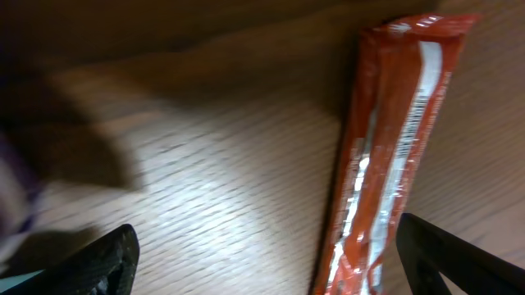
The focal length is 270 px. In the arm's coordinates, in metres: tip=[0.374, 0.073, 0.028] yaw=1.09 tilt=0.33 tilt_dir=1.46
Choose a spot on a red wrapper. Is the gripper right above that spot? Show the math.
Red wrapper: pixel (411, 48)
Going straight down, the gripper lands at: (236, 195)
Offset right in the picture ≈ 0.068 m
Offset up in the picture ≈ 0.067 m
Picture right, in the arm's axes = (cos(yaw), sin(yaw)) = (cos(1.09), sin(1.09)) = (0.462, 0.887)
Picture up, in the arm's axes = (-sin(yaw), cos(yaw)) = (-0.887, 0.462)
Move = offset right × picture right + offset up × picture up = 0.068 × (0.462, 0.887) + 0.067 × (-0.887, 0.462) = (-0.028, 0.091) m
Target = tip + move = (0.374, 0.073) + (-0.028, 0.091) = (0.346, 0.164) m
Length of the move = √((-0.028)² + 0.091²) = 0.095 m
Lined up (within 0.02 m)? 0.095 ≥ 0.02, so no
